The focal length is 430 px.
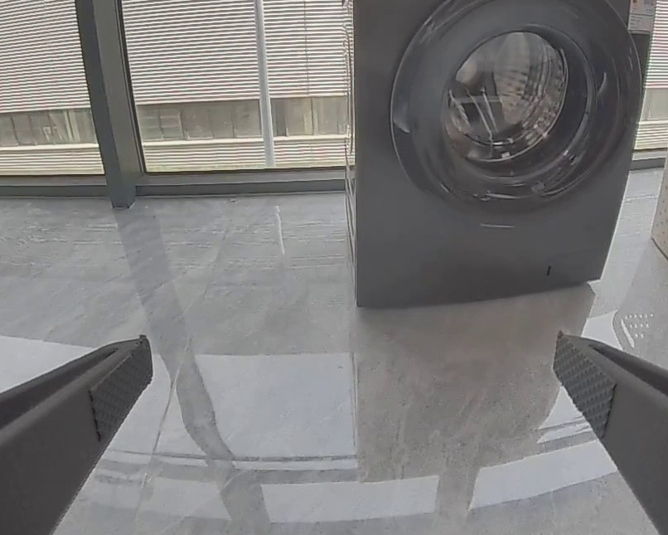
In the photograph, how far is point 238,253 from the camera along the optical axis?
3.855 feet

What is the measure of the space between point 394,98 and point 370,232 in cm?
27.4

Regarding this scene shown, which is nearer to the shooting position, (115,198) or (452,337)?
(452,337)

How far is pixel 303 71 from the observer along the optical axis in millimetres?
1264

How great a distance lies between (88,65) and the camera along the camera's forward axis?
3.529 feet

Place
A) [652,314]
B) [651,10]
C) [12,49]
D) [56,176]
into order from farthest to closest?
[56,176] > [12,49] > [652,314] > [651,10]

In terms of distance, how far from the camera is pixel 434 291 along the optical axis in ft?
3.08

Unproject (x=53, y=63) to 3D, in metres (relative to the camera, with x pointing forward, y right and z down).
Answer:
(1.210, -0.988, -0.636)

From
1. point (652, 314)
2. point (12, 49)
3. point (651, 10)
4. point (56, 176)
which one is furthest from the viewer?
point (56, 176)

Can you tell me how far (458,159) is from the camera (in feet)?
2.48

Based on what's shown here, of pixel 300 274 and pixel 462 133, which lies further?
pixel 300 274

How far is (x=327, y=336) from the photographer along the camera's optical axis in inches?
36.55

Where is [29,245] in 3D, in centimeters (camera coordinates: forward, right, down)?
(118.8, -93.3, -1.4)

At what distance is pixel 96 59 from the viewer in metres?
1.07

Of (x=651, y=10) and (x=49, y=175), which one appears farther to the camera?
(x=49, y=175)

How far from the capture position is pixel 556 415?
0.73 meters

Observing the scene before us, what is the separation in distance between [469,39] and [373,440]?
2.238ft

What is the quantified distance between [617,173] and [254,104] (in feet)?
3.54

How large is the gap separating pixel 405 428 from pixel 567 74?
27.40 inches

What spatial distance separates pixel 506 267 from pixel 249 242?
682 millimetres

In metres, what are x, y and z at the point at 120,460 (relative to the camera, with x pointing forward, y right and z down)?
(0.693, -0.348, 0.341)

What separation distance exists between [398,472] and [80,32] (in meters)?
1.33

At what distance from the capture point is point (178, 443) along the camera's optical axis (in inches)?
28.72
